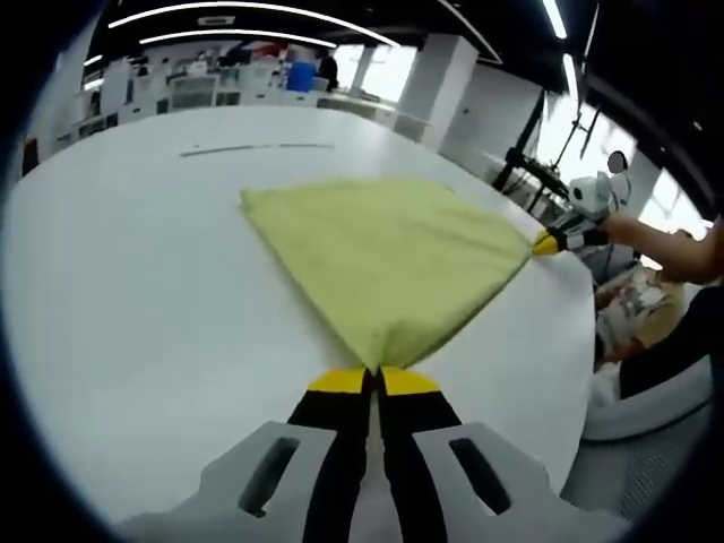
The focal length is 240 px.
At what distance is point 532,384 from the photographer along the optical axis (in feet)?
0.482

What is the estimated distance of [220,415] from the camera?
8.1 centimetres

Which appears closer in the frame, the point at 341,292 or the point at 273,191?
the point at 341,292

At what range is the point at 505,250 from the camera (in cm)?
29.1

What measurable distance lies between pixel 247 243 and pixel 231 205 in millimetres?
65

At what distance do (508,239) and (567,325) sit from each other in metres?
0.160

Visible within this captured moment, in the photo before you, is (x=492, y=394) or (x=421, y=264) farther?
(x=421, y=264)

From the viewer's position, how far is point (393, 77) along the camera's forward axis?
412.1 cm

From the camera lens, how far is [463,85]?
3.351m

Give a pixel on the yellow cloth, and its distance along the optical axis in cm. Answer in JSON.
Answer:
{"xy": [385, 255], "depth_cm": 20.1}

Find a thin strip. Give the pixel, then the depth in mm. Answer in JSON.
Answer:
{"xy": [255, 147], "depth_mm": 338}

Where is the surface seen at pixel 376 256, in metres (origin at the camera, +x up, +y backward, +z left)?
(0.008, -0.197, -0.003)

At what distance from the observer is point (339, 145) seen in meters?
0.462

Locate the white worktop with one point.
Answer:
(136,294)

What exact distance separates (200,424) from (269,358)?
0.056m

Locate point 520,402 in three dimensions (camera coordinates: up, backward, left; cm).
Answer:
(-10.2, -13.2, -11.1)

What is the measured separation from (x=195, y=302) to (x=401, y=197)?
26.6 cm

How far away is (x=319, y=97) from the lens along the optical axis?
2.014 m

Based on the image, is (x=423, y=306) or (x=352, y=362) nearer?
(x=352, y=362)

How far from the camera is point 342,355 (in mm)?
131
